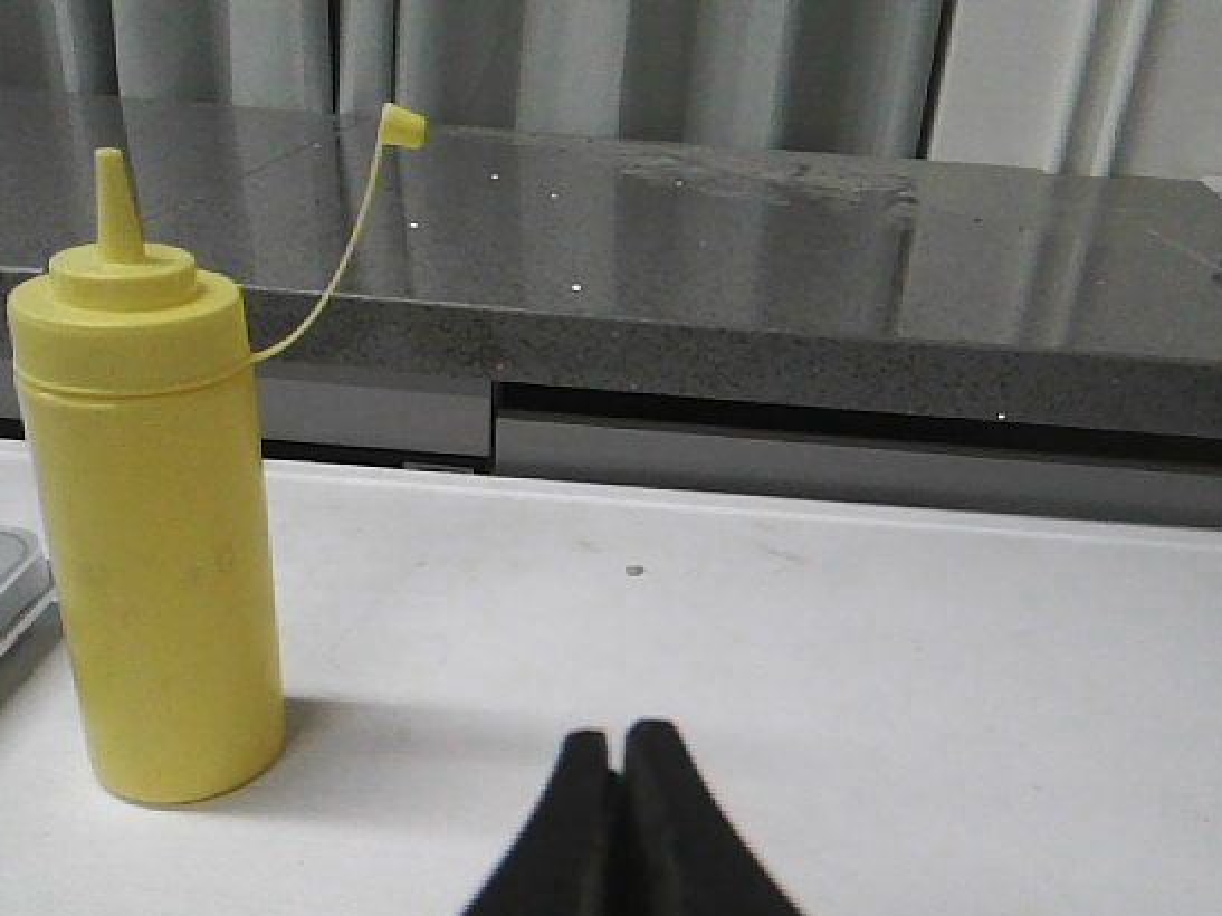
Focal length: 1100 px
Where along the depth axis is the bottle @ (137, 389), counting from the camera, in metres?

0.295 metres

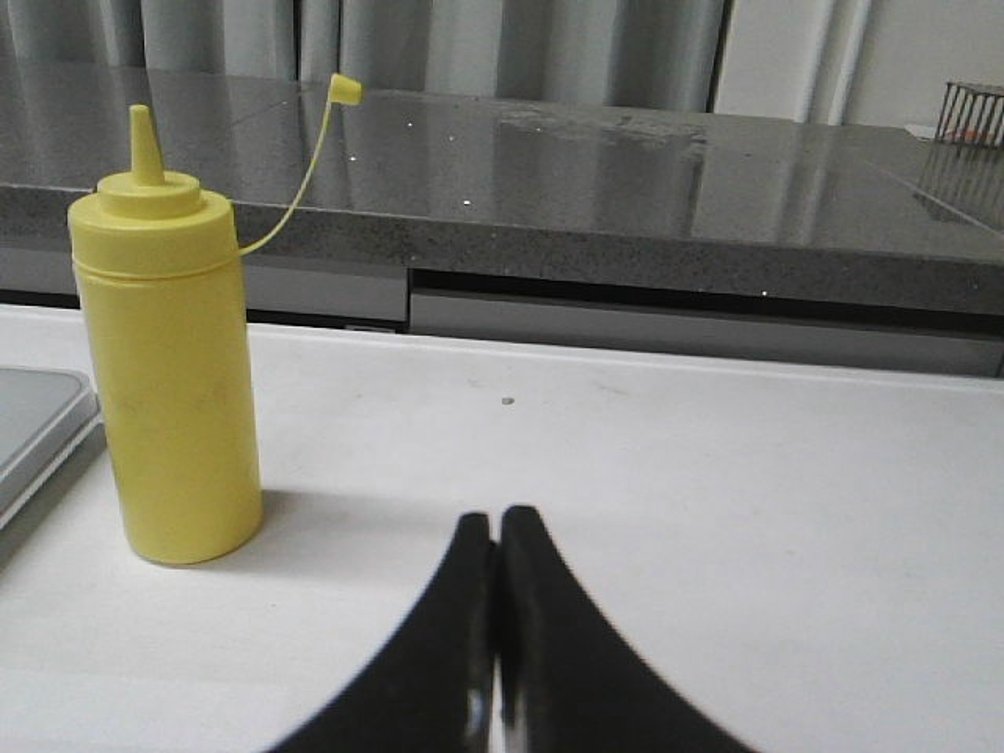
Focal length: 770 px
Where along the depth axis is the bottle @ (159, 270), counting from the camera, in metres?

0.295 metres

